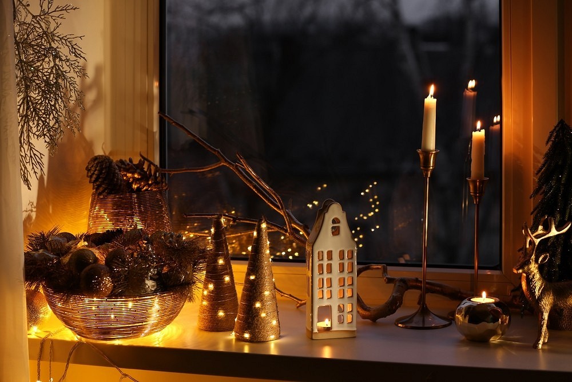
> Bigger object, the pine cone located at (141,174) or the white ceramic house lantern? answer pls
the white ceramic house lantern
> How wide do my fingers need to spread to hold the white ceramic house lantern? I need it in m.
approximately 0.08 m
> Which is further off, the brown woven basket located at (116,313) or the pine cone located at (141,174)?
the pine cone
